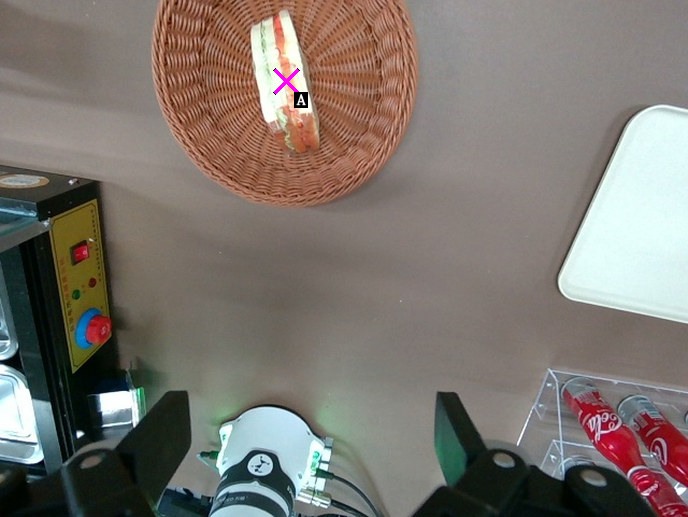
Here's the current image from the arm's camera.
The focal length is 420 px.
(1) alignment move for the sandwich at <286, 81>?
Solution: 4.8 cm left, 19.2 cm up
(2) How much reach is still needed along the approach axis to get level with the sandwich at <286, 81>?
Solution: 29.4 cm
